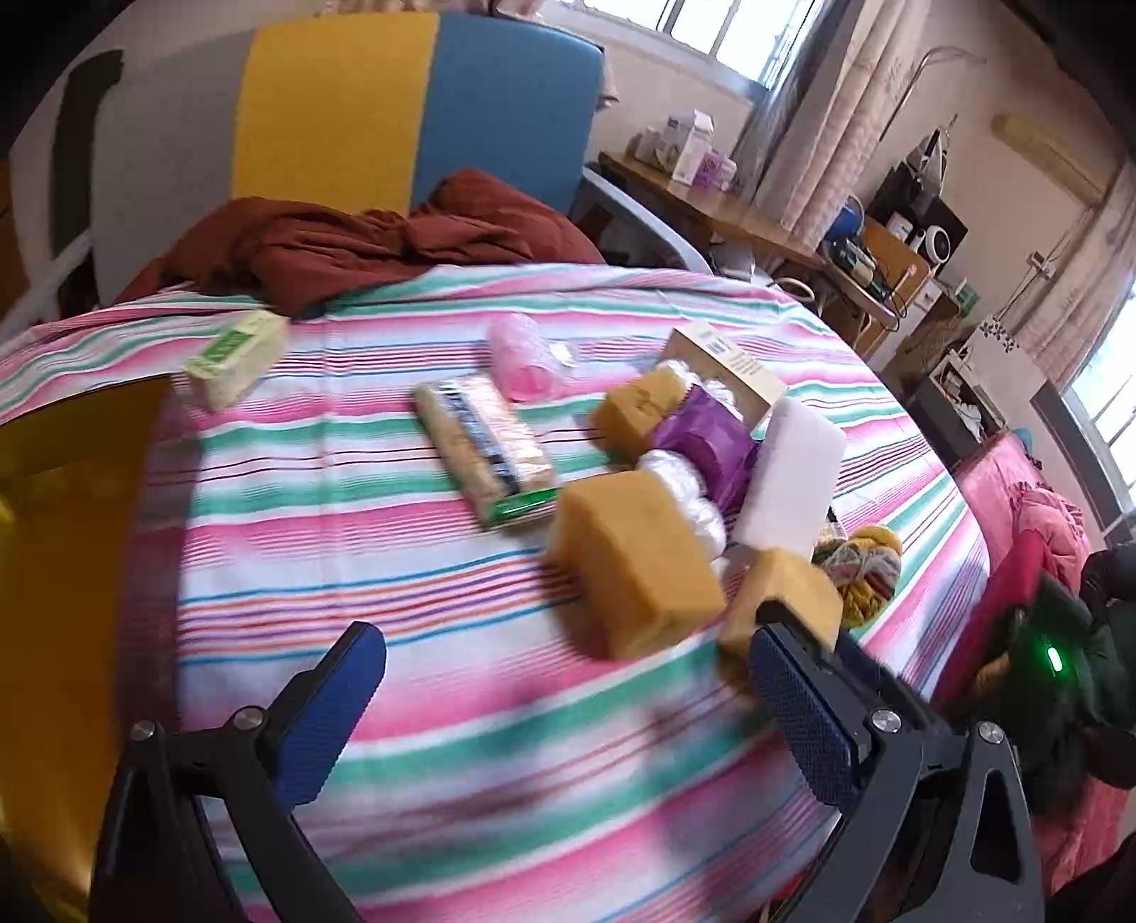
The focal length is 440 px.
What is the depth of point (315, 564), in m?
0.176
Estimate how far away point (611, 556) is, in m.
0.173
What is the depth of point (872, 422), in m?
0.450
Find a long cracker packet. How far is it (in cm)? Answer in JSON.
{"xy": [498, 463], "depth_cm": 22.2}
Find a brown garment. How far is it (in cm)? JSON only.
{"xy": [297, 254], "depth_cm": 25.2}
